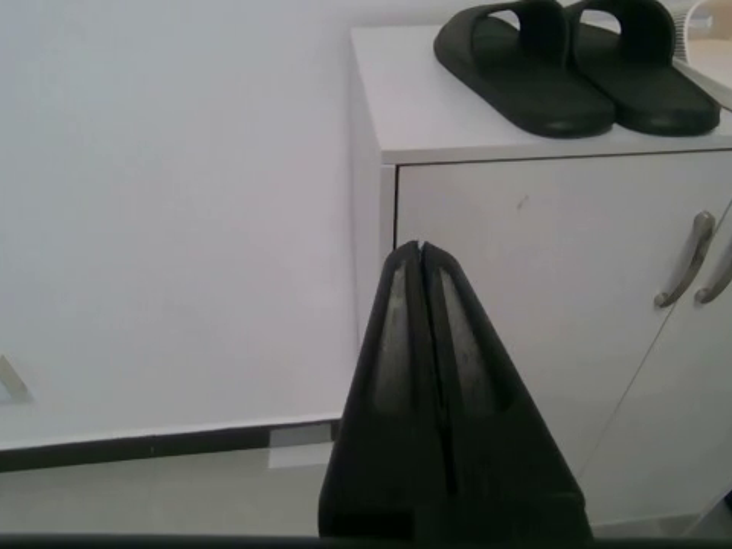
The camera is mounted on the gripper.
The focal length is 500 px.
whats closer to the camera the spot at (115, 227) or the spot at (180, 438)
The spot at (115, 227).
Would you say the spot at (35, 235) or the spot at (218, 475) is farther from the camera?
The spot at (218, 475).
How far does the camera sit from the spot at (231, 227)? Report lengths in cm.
70.8 centimeters.
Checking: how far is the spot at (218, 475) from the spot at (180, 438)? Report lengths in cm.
10.8 centimeters.
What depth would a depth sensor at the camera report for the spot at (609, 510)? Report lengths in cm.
78.2 centimeters.
